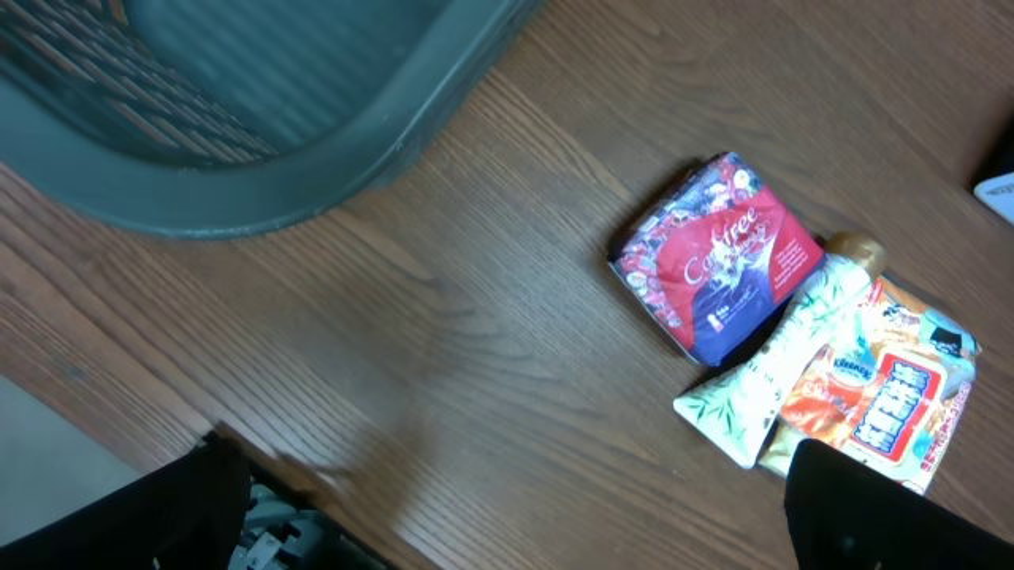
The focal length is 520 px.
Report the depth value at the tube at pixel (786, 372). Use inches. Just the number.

16.0

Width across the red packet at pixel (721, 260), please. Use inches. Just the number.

5.1

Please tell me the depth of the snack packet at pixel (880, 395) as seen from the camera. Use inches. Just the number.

16.8

